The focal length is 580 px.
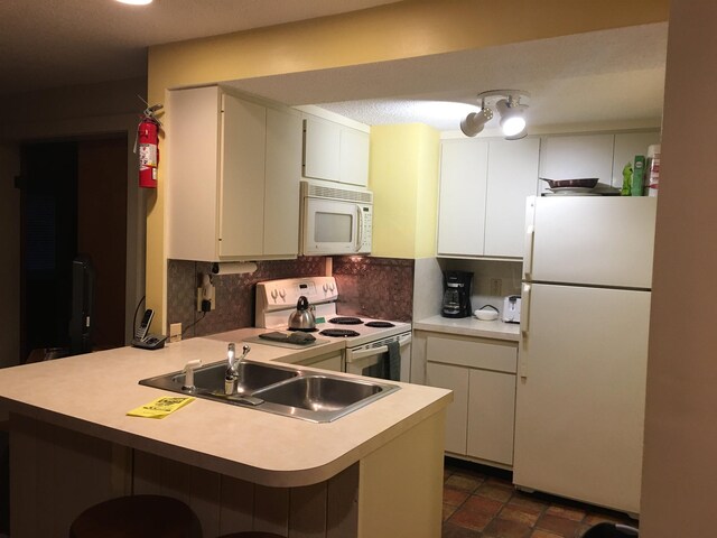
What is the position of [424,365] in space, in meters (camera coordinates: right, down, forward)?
(0.43, 0.64, 3.82)

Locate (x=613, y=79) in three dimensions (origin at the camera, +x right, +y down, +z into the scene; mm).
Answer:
(1170, -872, 2656)

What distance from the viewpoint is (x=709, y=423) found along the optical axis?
0.72 m

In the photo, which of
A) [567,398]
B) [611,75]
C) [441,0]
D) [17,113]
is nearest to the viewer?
[441,0]

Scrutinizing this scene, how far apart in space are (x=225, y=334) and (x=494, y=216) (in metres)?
1.91

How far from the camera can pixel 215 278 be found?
3199 millimetres

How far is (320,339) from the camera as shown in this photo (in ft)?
10.4

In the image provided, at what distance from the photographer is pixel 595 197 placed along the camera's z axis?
312cm

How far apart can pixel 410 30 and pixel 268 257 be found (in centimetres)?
143

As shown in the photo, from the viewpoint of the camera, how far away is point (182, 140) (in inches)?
110

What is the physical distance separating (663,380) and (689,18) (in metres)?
0.47

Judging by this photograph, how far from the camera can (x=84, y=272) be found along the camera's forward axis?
2697 mm

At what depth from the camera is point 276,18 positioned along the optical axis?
91.3 inches

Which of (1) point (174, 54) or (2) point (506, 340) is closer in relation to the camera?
(1) point (174, 54)

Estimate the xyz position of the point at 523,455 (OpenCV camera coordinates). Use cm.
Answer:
(96, 108, 336)

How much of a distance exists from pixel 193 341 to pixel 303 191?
3.39ft

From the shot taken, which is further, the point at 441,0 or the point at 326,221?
the point at 326,221

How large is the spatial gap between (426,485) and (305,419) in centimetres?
56

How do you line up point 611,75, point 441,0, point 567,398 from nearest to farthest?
point 441,0 < point 611,75 < point 567,398

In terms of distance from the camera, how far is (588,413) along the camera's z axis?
3.16 metres

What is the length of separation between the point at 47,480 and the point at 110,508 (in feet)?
1.70

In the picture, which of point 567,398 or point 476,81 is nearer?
point 476,81

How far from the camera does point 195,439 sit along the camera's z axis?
160cm
